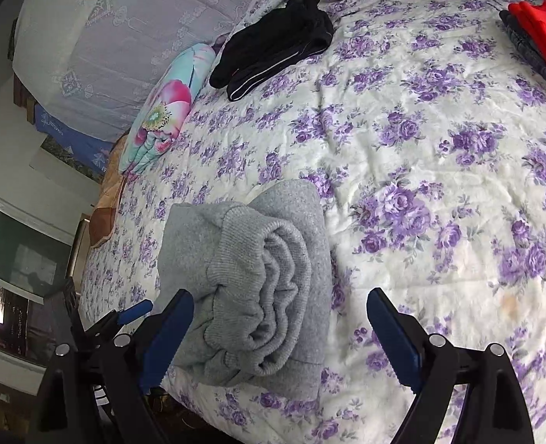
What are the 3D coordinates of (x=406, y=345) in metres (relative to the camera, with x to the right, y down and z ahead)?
(0.048, 0.044, 0.068)

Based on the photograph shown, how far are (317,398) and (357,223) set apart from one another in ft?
0.48

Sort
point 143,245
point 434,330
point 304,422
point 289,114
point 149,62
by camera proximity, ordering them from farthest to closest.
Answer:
point 149,62, point 143,245, point 289,114, point 304,422, point 434,330

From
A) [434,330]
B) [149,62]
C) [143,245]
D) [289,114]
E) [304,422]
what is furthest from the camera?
[149,62]

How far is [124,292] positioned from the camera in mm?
476

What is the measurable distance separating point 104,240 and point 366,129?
3.420ft

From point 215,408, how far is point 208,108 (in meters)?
0.62

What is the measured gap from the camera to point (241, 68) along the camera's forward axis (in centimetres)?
42.2

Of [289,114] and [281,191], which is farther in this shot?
[289,114]

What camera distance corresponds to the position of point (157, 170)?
612 millimetres

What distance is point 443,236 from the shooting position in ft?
0.45

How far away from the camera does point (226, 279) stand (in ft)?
0.52

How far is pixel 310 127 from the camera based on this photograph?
27.9 centimetres

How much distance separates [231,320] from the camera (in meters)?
0.15

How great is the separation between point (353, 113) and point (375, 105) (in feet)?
0.09

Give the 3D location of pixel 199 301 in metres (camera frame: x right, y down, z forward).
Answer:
(-0.058, 0.062, 0.174)

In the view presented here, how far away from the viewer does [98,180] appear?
62.40 inches

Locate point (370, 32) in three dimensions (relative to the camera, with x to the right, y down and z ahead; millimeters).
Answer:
(153, -309, 272)

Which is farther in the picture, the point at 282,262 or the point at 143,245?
the point at 143,245

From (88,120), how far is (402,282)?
149.0 cm

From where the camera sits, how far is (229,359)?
0.15 meters

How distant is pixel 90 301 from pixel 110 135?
924mm

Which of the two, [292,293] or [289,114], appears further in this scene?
[289,114]
